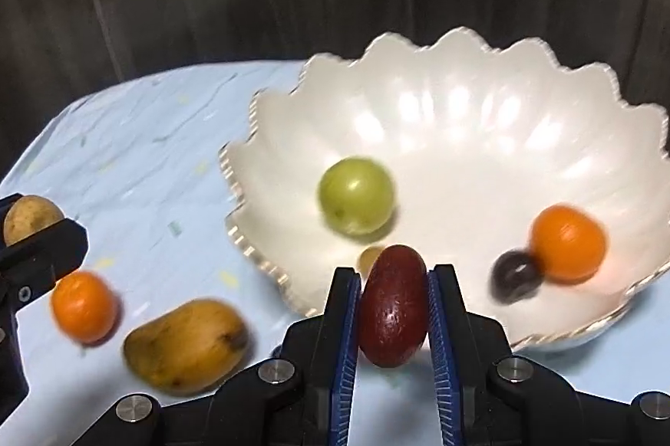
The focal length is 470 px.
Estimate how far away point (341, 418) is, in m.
0.070
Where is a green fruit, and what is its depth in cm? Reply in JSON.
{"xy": [357, 190], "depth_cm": 27.4}
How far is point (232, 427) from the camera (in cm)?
6.0
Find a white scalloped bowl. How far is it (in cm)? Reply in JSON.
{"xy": [481, 135], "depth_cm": 37.0}
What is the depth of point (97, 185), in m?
0.346
